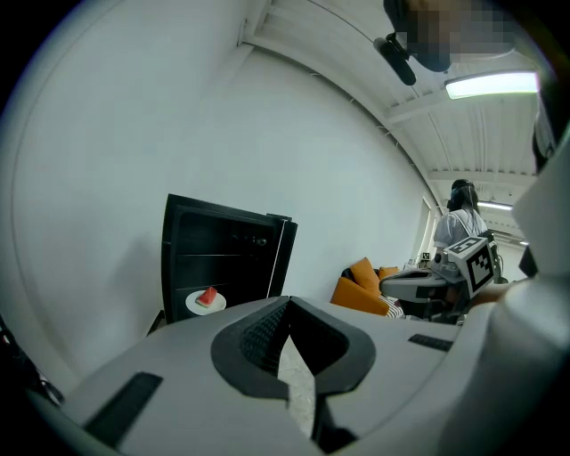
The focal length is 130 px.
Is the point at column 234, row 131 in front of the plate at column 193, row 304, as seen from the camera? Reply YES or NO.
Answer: NO
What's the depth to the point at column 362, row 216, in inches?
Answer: 59.9
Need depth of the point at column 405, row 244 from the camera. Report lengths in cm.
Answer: 217.4
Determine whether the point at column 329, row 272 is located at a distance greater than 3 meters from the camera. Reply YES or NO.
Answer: NO
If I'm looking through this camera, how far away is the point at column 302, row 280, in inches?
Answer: 53.2
